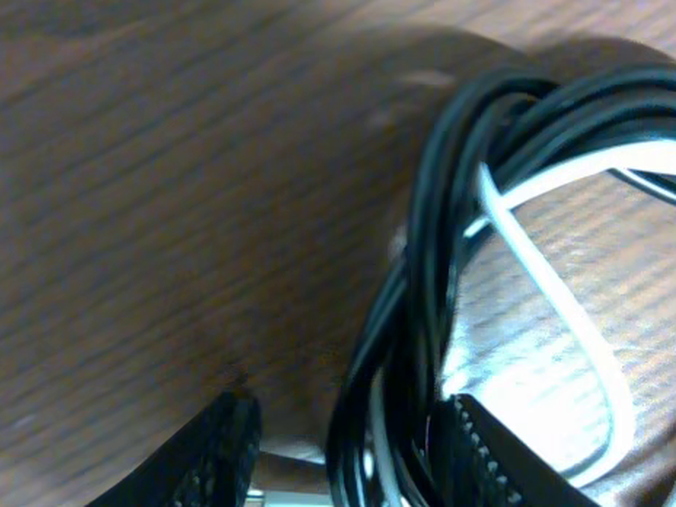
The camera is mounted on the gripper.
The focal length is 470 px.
The range from the camera to the point at column 229, row 214 is 0.090 metres.
The camera is separated from the point at column 91, row 31 by 0.083 metres.
In camera coordinates, the point at column 76, row 257 has a depth of 0.088 metres.
In camera coordinates, the point at column 334, row 219 has a depth of 0.092 metres.
